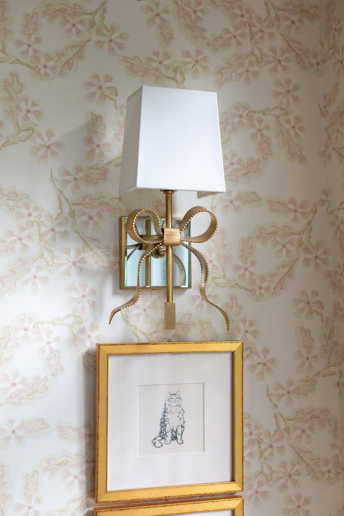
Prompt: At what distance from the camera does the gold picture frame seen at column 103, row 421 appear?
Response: around 116.6 cm

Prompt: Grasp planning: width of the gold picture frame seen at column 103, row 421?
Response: around 25.9 cm

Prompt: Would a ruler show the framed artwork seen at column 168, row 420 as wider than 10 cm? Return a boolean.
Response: true

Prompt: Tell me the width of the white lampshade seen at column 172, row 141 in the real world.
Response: around 15.3 cm

